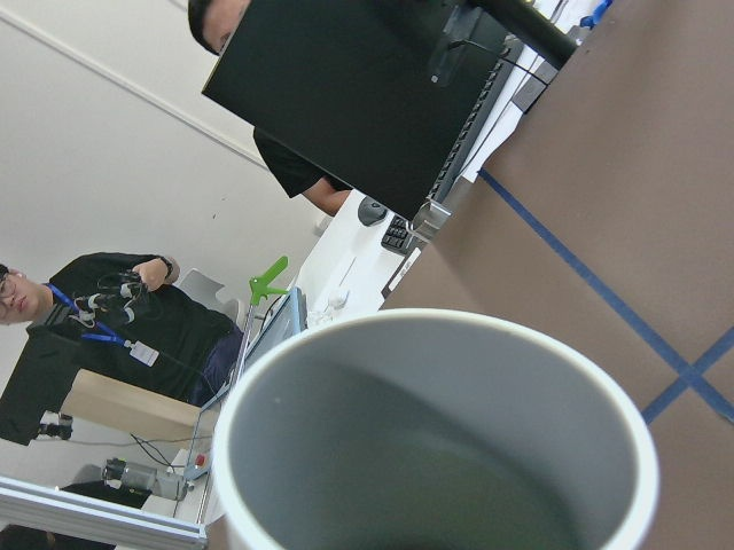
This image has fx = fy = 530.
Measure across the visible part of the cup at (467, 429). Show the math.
True size ≈ 9.0 cm
Endpoints: (217, 429), (646, 429)
Apparent size = 646 − 217 = 429 px
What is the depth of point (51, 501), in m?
0.82
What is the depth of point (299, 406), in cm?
14.2
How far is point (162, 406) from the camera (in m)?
1.62
